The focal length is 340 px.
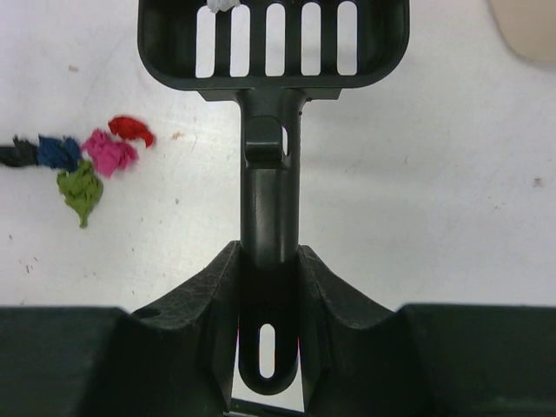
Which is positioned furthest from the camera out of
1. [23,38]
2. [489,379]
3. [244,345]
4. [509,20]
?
[23,38]

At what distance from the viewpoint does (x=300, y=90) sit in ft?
0.414

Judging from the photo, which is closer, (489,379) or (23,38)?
(489,379)

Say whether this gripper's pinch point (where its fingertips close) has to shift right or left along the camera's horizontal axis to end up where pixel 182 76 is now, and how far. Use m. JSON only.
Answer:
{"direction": "left", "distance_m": 0.036}

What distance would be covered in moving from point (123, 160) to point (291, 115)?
11.78 inches

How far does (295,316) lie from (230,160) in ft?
0.904

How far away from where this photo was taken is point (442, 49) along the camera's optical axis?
1.171ft

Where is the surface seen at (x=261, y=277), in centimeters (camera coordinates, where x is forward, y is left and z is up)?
(12.4, 0.5, -2.5)

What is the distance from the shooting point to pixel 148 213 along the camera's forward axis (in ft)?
1.273

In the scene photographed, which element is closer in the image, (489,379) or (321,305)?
(489,379)

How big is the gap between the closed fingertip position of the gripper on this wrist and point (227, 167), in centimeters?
24.4

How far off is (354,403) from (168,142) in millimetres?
365

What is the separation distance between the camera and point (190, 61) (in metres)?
0.149

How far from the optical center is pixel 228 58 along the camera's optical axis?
5.67 inches

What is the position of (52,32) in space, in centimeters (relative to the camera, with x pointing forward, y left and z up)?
(37.2, 24.6, 19.2)

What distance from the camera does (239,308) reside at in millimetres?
124

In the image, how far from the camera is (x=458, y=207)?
1.223 ft

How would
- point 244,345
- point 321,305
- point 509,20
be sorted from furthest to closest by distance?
1. point 509,20
2. point 244,345
3. point 321,305

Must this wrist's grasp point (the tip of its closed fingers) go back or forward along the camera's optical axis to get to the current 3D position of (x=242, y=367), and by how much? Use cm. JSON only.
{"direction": "back", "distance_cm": 2.5}

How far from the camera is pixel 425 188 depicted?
372 mm

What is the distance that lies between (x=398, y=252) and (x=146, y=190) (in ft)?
0.955

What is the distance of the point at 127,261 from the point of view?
395 millimetres

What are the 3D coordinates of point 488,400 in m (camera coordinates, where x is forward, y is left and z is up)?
(0.029, -0.018, -0.017)

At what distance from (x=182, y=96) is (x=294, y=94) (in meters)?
0.282

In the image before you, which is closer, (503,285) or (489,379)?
(489,379)

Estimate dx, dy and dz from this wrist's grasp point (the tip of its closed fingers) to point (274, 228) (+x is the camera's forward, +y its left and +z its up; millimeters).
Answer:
(-26, -2, 11)

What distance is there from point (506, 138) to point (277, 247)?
355 millimetres
